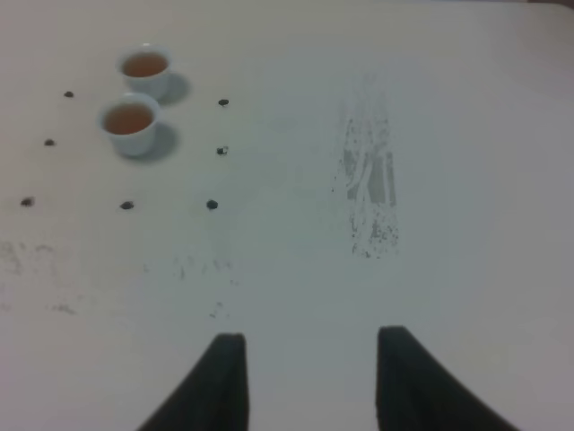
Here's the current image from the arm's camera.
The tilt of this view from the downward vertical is 38 deg.
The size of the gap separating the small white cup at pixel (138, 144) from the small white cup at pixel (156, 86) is 1.1 inches.
